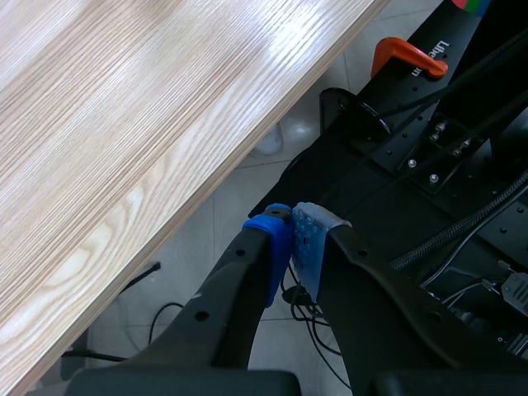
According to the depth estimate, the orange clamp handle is 433 millimetres from the camera.
